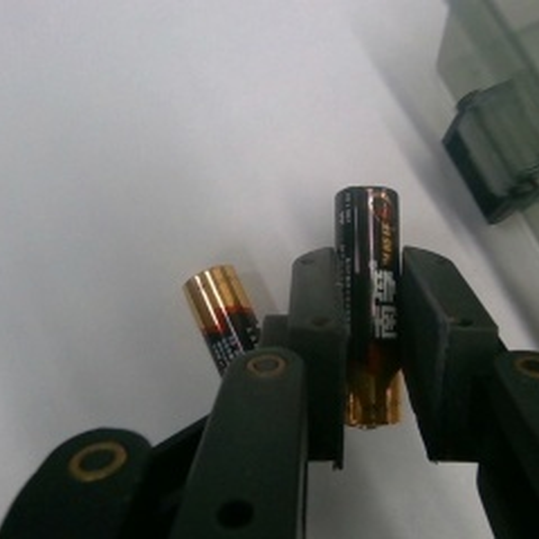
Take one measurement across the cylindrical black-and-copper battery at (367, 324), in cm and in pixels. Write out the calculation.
Physical span ≈ 4.6 cm
Edges: (366, 187), (369, 427)
Span in pixels = √((369 − 366)² + (427 − 187)²) = 240 px
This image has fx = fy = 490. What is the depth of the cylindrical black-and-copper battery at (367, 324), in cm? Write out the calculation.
Distance from the camera = focal length × physical span / span in pixels = 490 × 4.6 / 240 = 9.4 cm
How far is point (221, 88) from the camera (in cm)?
14.6
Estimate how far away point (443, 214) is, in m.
0.134
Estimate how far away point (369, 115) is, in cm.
14.1
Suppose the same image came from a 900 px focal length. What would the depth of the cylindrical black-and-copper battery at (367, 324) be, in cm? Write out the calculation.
Distance from the camera = focal length × physical span / span in pixels = 900 × 4.6 / 240 = 17.2 cm
